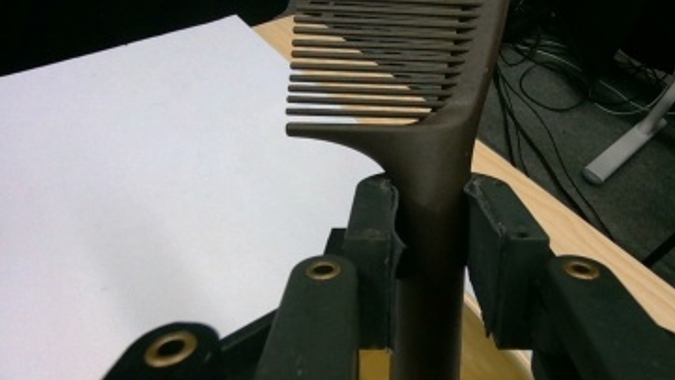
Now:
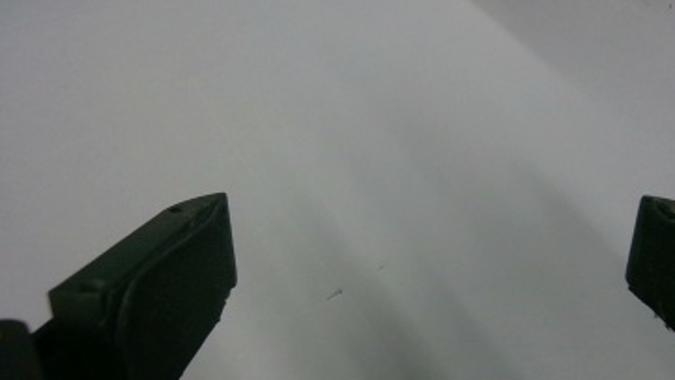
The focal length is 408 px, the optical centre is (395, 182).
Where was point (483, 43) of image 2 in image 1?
out of view
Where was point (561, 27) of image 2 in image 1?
out of view
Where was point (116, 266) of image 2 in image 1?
on the gripper
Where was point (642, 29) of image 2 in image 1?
out of view
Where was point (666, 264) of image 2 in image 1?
on the gripper
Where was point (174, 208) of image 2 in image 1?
on the gripper
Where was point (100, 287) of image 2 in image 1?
on the gripper
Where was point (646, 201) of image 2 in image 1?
on the gripper
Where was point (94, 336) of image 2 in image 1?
on the gripper
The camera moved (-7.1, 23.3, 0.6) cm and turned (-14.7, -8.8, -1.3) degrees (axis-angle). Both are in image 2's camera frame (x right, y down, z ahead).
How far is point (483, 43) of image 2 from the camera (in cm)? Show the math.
Same point in image 1: out of view, so can't triangulate
Estimated depth ≈ 19.8 cm
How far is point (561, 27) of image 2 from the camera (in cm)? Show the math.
Same point in image 1: out of view, so can't triangulate
Estimated depth ≈ 20.3 cm
